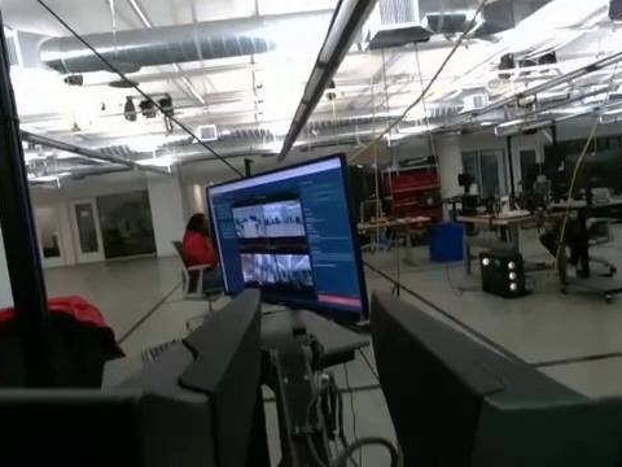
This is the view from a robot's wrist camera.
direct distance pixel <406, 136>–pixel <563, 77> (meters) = 2.00
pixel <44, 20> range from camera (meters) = 3.18
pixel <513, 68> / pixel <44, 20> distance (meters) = 5.28
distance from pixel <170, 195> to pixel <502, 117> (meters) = 4.79
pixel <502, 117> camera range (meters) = 6.12
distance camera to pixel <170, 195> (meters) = 5.80
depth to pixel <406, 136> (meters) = 6.18
